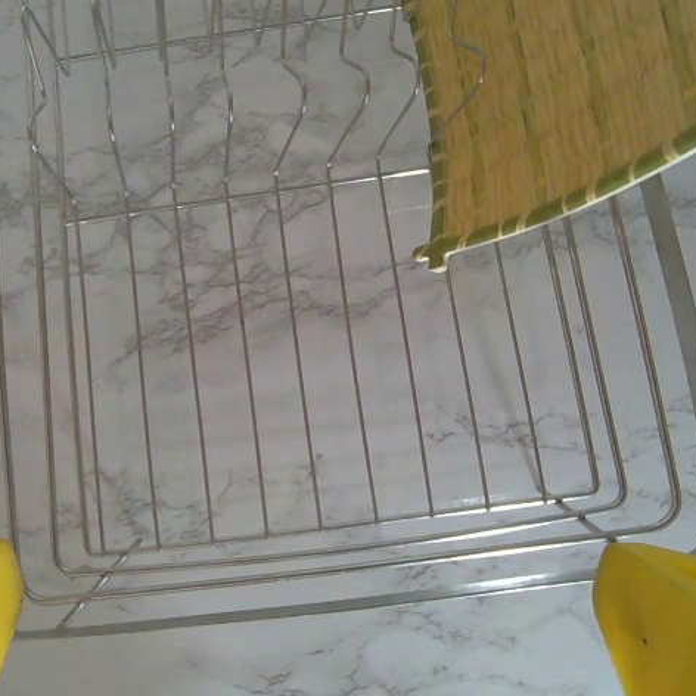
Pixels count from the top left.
The straight-line distance between the gripper tips and the woven yellow plate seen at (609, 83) is 24.0 cm.
